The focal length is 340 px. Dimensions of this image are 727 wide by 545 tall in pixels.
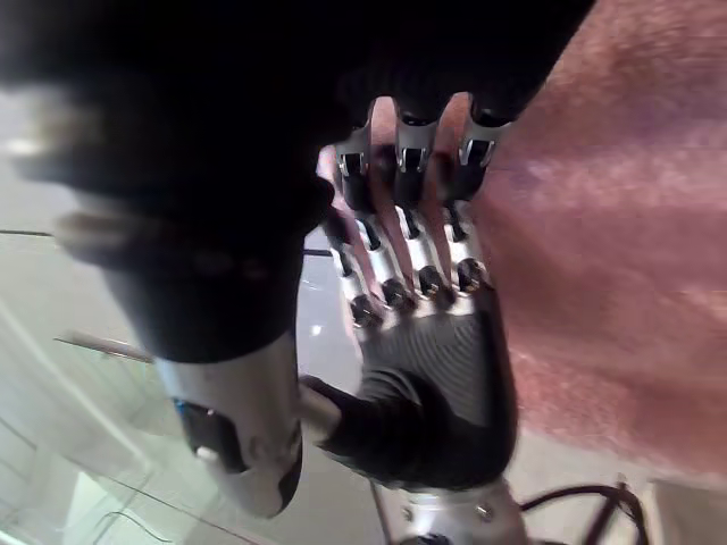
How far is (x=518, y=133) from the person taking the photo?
5.74 inches

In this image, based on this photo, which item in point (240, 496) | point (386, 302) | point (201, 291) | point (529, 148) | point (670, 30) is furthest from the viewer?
point (386, 302)

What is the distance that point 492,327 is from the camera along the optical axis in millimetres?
155

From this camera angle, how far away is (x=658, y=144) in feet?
0.415

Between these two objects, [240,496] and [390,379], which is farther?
[390,379]

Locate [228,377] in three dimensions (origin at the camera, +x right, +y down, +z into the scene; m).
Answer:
(-0.023, 0.017, 0.061)

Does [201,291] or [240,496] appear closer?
[201,291]

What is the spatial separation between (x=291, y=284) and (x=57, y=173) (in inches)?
1.50

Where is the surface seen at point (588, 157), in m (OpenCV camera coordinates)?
(0.095, -0.051, 0.138)

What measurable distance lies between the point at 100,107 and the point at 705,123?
176 millimetres

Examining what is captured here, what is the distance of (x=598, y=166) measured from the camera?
0.138 m

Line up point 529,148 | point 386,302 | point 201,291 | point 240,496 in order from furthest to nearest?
1. point 386,302
2. point 529,148
3. point 240,496
4. point 201,291

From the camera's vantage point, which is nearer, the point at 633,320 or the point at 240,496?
the point at 240,496

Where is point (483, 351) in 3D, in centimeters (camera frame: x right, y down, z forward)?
(5.8, 3.0, 15.3)

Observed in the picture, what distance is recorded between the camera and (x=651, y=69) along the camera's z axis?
0.117 metres

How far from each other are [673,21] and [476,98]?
0.288ft

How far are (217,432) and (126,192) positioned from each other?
0.046 metres

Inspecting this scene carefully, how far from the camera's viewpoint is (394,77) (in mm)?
72

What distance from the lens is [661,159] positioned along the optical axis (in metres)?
0.128

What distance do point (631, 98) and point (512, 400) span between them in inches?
5.01

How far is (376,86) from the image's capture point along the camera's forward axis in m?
0.066

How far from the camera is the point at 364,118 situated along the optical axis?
0.218 feet

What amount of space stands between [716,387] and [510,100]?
0.174m
